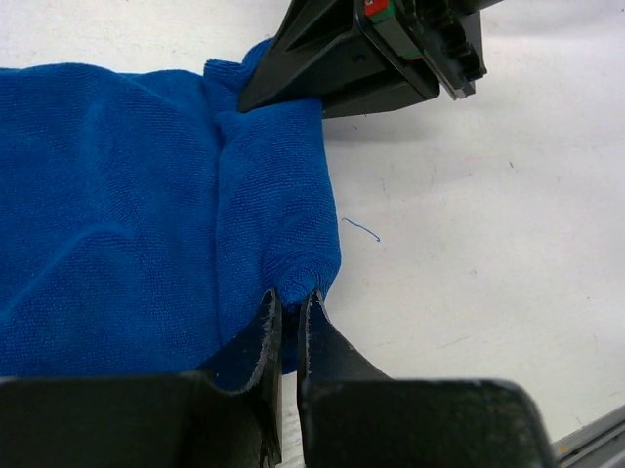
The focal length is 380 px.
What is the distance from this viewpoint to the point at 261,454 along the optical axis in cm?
6.0

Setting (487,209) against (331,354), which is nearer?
(331,354)

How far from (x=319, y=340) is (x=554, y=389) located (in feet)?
0.596

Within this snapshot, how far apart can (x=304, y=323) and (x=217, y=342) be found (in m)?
0.055

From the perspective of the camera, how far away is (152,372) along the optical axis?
0.134 metres

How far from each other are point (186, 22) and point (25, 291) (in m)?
0.171

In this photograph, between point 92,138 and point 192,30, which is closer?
point 92,138

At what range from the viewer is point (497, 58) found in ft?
1.020

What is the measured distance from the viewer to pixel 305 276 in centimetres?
13.8

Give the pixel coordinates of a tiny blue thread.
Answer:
[357,225]

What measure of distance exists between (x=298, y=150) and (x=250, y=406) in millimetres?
126

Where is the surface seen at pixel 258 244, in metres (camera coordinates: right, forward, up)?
(-0.023, 0.148, -0.003)

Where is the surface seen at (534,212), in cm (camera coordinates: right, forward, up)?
(14.7, 25.7, 1.7)

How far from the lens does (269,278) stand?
0.465ft

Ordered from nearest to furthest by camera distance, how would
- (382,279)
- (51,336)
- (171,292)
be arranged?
(51,336) < (171,292) < (382,279)

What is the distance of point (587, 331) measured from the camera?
0.761 ft

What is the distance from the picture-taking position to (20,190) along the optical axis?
0.475 ft

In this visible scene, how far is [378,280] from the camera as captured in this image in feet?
0.648
